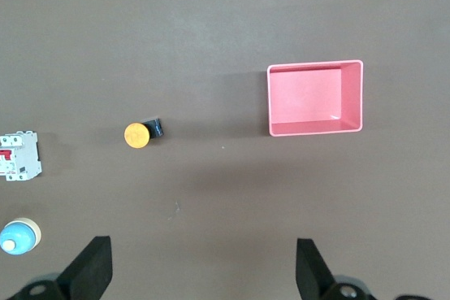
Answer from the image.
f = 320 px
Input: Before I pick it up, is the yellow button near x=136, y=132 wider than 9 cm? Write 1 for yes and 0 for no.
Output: 0
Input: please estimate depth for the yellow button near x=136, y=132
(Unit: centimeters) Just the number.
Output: 47.7
